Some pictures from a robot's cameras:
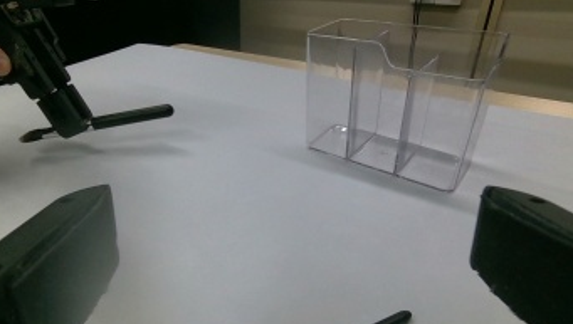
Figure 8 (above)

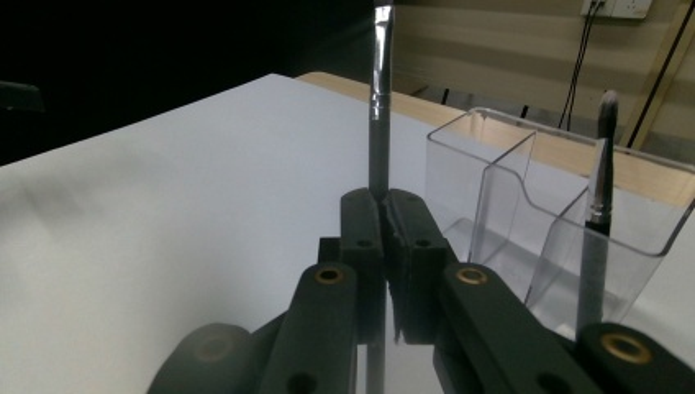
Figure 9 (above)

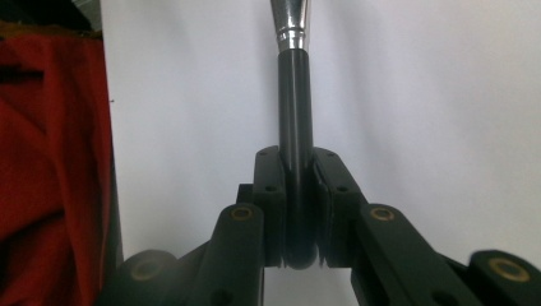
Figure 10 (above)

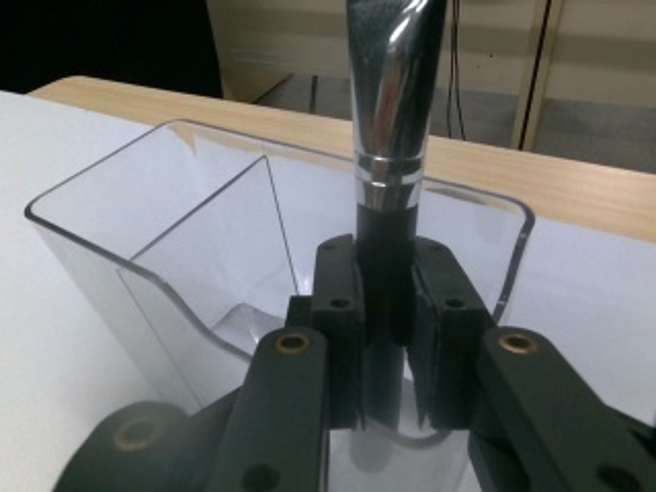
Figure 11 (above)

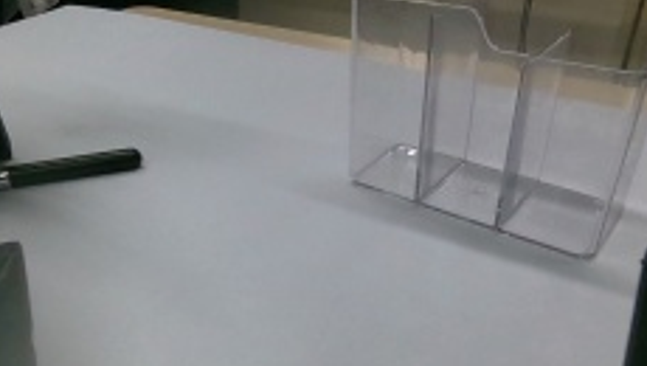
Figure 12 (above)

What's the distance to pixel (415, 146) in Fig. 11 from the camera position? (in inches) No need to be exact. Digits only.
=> 3
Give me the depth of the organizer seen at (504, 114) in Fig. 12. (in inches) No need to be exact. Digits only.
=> 10
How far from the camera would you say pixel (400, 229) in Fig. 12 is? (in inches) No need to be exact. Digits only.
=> 12
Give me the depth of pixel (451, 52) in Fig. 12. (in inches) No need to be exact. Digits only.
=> 11
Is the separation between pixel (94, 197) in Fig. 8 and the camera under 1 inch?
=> no
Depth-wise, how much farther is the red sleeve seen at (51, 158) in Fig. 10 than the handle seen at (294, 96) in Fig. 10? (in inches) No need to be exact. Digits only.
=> 5
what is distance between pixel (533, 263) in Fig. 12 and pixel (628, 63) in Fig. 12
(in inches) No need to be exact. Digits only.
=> 4
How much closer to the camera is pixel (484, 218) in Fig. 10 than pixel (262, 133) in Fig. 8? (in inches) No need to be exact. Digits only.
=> 9
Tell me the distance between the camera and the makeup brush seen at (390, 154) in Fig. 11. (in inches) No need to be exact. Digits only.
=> 3
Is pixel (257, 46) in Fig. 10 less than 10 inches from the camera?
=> yes
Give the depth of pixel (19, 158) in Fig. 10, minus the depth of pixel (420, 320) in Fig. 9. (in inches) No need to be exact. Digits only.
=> 5
